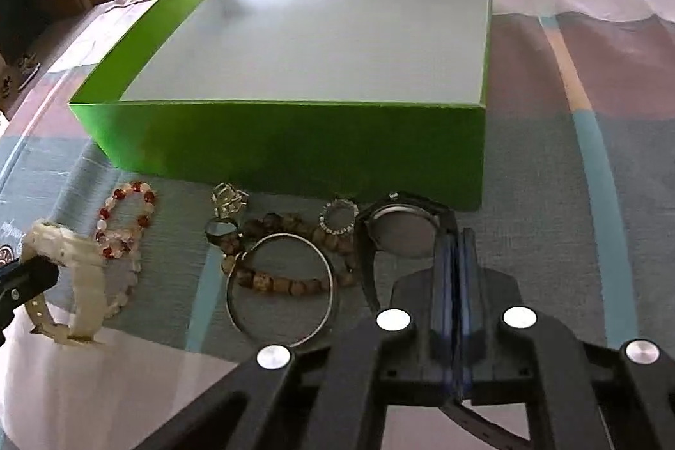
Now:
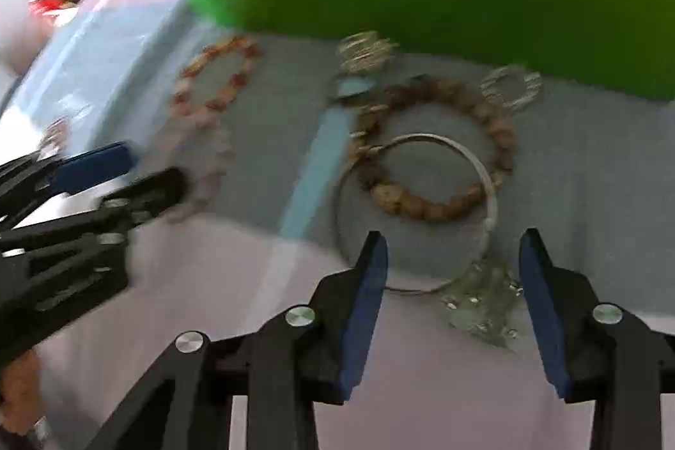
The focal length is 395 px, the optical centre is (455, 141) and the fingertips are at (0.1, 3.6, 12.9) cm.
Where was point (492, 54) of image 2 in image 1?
[329, 187]
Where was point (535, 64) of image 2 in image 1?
[362, 191]
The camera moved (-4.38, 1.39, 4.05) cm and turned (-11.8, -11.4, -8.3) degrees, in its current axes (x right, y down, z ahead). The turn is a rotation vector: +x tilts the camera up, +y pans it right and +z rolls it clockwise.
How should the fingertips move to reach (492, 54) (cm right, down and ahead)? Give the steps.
Match in image 1: (329, 187)
Lens distortion: too large to triangulate
Estimated depth ≈ 16.6 cm
Right of the camera ≈ 1.6 cm
Down from the camera ≈ -3.8 cm
From the fingertips = (right, down, depth) − fingertips = (1.6, -3.8, 16.6) − (0.1, 3.6, 12.9) = (1.5, -7.4, 3.7) cm
Between the fingers? no
